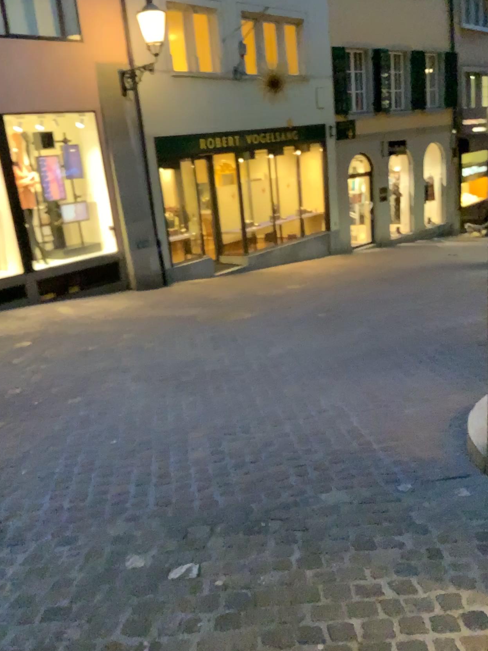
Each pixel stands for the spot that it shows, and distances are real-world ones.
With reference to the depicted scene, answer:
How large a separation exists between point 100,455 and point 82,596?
136 centimetres

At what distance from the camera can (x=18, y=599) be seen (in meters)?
2.34

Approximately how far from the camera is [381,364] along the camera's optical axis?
4954 millimetres

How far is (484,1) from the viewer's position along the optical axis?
2.45 m

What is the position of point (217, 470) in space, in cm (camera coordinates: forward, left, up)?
(333, 14, -77)

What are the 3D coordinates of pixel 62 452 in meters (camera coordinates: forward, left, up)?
(3.73, 1.08, -0.76)

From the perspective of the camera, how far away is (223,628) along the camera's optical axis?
6.73ft

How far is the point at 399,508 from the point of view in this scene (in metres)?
2.76

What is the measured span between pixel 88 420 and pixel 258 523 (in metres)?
1.88

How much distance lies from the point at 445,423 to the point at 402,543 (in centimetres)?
141

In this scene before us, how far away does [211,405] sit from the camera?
4.31 metres

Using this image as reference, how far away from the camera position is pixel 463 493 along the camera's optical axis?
2858 mm

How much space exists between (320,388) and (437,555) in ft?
7.28

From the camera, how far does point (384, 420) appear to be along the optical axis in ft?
12.7

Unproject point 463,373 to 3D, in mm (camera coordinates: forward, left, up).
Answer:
(4609, -1608, -351)

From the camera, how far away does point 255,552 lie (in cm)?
249
